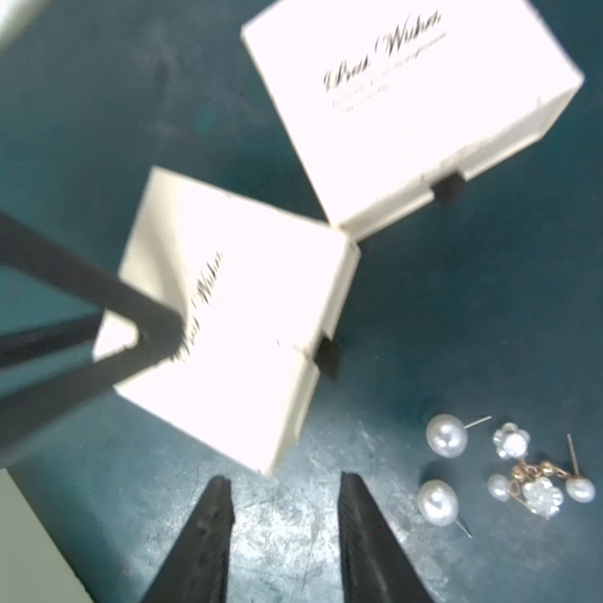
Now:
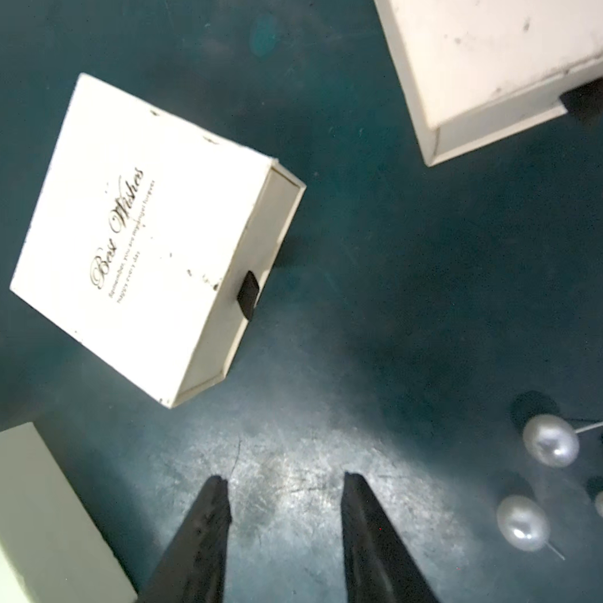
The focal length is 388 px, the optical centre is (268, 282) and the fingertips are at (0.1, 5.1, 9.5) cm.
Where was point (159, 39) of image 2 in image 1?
[119, 122]
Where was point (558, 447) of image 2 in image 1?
[451, 440]
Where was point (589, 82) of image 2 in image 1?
[448, 176]
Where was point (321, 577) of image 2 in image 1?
[275, 584]
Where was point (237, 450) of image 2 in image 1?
[196, 474]
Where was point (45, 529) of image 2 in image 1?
[19, 570]
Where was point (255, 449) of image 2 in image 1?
[212, 471]
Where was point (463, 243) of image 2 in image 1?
[372, 286]
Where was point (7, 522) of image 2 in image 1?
out of view
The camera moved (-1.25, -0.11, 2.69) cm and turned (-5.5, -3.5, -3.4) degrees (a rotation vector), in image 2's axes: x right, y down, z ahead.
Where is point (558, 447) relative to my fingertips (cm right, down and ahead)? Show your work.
Match in image 1: (451, 440)
Lens distortion: small
Without the rotation = (451, 440) rotated by (5.5, 3.5, 3.4) degrees = (465, 413)
Disparity in x = 465 − 558 = -93 px
Pixels from centre = 465 − 268 = 197 px
Depth = (focal length × move right − pixels from centre × move ahead) ÷ disparity = (388 × (-1.25) − 197 × 2.69) ÷ (-93) = (-485 − 529.93) ÷ (-93) = -1014.93 ÷ (-93) = 10.9 cm
Right of the camera ≈ 8.1 cm
Down from the camera ≈ 4.4 cm
Offset = (right, down, depth) − fingertips = (8.1, 4.4, 10.9) − (0.1, 5.1, 9.5) = (8.0, -0.7, 1.4) cm
Would the fingertips close on that exact spot? no
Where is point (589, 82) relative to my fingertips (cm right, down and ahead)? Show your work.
Match in image 1: (448, 176)
Lens distortion: small
Without the rotation = (448, 176) rotated by (5.5, 3.5, 3.4) degrees = (491, 143)
Disparity in x = 491 − 589 = -98 px
Pixels from centre = 491 − 268 = 223 px
Depth = (focal length × move right − pixels from centre × move ahead) ÷ disparity = (388 × (-1.25) − 223 × 2.69) ÷ (-98) = (-485 − 599.87) ÷ (-98) = -1084.87 ÷ (-98) = 11.1 cm
Right of the camera ≈ 9.2 cm
Down from the camera ≈ -5.3 cm
Offset = (right, down, depth) − fingertips = (9.2, -5.3, 11.1) − (0.1, 5.1, 9.5) = (9.1, -10.4, 1.6) cm
Would the fingertips close on that exact spot? no
